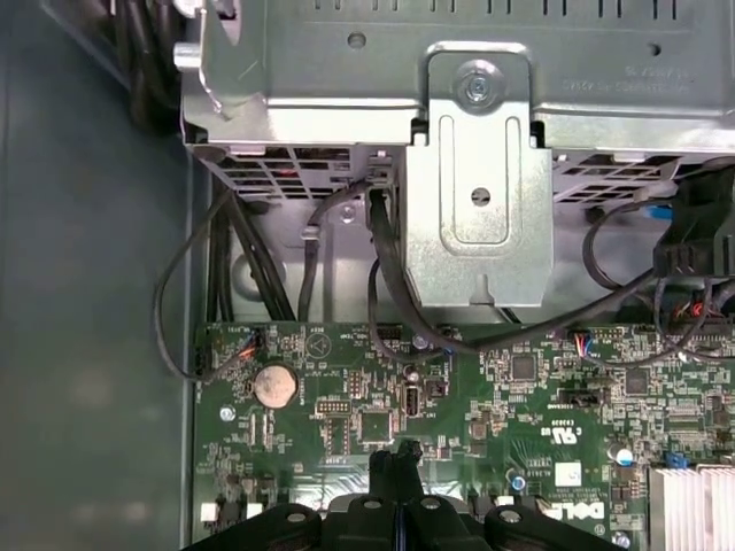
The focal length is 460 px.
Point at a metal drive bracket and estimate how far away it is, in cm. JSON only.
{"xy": [476, 195], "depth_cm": 14.9}
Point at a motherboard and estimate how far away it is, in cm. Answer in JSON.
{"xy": [526, 424], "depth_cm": 22.8}
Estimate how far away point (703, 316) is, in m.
0.218
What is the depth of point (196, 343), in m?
0.220
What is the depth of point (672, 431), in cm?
23.0
